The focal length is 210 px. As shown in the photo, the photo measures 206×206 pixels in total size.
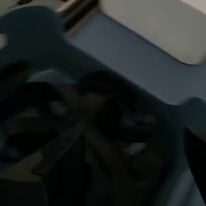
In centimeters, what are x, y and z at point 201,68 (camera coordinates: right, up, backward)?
(13.7, 4.8, -27.8)

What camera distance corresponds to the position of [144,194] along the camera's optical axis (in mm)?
180

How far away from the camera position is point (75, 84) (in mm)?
198

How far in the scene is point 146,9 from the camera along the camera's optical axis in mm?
258

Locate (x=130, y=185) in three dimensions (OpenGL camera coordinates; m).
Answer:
(0.023, -0.066, -0.166)

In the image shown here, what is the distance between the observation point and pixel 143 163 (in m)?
0.186

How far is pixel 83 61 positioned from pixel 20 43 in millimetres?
64

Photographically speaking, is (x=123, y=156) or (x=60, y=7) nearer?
(x=123, y=156)

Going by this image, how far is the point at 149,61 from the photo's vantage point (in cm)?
27.8

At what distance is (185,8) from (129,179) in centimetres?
18.8

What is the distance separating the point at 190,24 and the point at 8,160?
0.235 m

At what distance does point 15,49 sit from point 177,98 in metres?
0.189

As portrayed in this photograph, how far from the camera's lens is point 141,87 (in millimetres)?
191

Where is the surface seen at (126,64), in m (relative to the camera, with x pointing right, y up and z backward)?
(0.032, 0.051, -0.272)

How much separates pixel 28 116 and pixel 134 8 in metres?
0.191

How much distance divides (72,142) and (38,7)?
159 mm

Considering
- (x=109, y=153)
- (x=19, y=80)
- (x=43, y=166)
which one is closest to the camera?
(x=43, y=166)

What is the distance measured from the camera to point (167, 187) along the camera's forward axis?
0.192 metres

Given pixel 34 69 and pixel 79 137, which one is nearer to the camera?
pixel 79 137

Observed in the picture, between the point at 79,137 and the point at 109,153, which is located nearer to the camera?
the point at 79,137

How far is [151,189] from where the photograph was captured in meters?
0.185

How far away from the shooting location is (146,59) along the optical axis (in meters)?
0.279

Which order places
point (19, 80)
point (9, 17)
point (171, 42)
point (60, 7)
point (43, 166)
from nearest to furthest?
point (43, 166)
point (9, 17)
point (19, 80)
point (171, 42)
point (60, 7)
